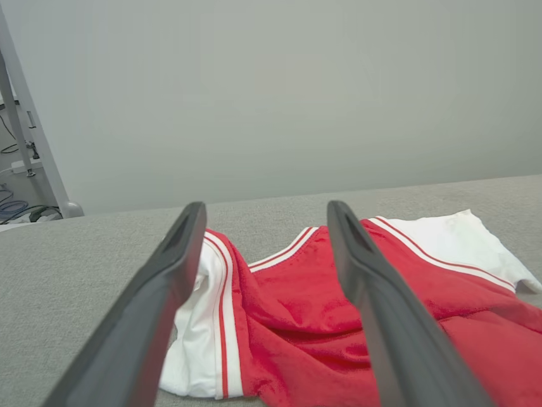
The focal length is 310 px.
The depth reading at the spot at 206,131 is 24.7 inches.
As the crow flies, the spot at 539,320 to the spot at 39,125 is 31.4 inches.
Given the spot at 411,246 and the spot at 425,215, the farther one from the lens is the spot at 425,215.
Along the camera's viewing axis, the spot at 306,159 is 26.7 inches out.
